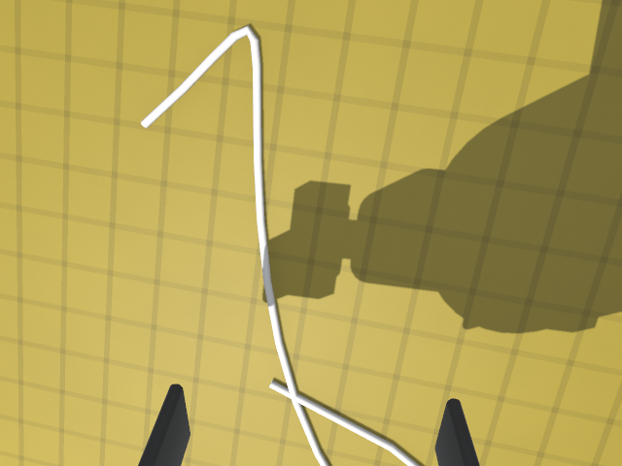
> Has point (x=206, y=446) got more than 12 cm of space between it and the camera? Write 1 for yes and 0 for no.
1
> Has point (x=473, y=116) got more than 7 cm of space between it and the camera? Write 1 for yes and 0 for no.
1
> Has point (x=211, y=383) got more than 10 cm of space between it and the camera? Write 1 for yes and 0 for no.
1
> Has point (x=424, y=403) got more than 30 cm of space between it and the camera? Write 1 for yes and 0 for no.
0
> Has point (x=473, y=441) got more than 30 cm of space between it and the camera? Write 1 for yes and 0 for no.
0
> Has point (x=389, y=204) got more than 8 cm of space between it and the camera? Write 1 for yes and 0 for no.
1
